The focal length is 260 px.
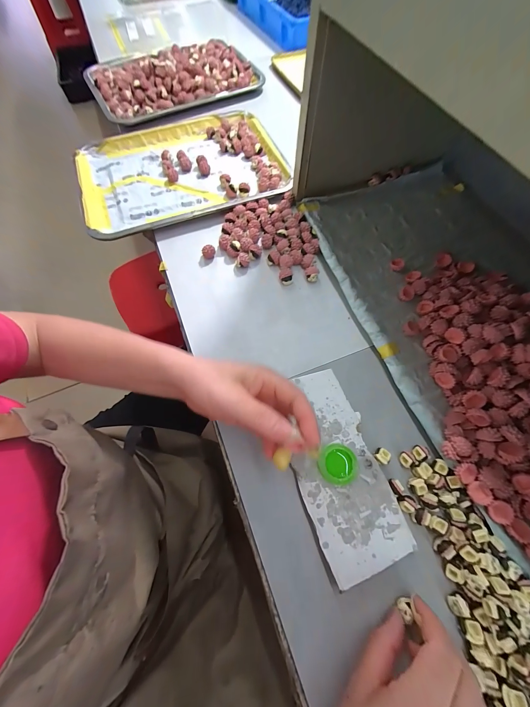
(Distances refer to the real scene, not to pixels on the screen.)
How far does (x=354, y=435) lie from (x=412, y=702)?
0.577ft

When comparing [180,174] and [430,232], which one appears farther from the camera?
[180,174]

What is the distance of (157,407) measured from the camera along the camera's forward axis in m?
0.55

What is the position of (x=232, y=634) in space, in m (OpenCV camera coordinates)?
(-0.043, 0.370, 0.343)

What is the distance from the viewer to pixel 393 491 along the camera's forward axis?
0.866 feet

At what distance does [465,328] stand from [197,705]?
0.54m

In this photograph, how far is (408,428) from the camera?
0.992 ft

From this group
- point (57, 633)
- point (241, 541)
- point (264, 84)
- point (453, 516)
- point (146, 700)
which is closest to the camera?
point (57, 633)

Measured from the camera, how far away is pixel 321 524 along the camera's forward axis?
0.809ft

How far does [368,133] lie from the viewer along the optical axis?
397 mm

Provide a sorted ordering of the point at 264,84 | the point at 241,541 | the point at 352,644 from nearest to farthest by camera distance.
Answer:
the point at 352,644 → the point at 241,541 → the point at 264,84

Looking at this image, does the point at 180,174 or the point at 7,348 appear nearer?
the point at 7,348

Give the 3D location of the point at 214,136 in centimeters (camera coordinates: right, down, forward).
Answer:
(-10.1, -43.3, 51.9)

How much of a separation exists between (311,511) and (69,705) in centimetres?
20.6

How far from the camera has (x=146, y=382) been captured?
0.893 ft

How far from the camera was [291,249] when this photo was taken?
0.39 m

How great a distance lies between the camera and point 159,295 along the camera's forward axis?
0.80m

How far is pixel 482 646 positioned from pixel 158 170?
748 mm

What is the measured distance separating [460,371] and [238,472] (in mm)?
274

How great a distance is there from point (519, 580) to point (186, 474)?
41.4 cm

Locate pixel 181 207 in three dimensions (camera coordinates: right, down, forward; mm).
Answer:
(-146, -255, 455)

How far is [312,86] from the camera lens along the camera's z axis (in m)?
0.33

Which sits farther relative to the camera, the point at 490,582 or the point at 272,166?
the point at 272,166
